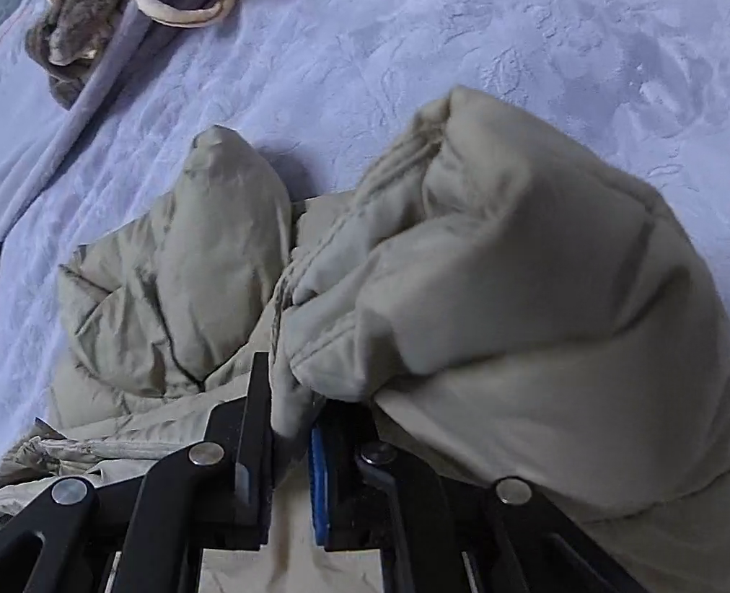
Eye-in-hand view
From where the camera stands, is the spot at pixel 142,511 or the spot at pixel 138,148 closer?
the spot at pixel 142,511

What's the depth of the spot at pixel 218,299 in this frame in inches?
9.1 inches

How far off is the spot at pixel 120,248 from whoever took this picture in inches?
11.9 inches

